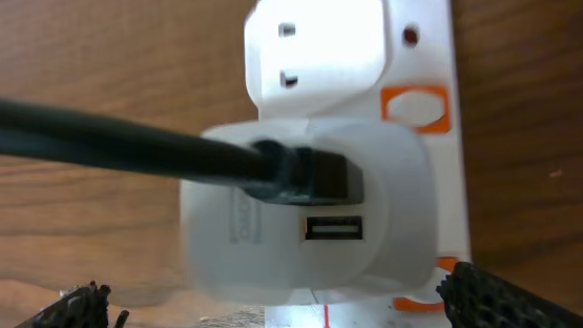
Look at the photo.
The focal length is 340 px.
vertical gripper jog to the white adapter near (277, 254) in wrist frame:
up: 2.1cm
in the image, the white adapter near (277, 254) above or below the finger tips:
above
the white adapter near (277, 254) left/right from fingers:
right: 0.4cm
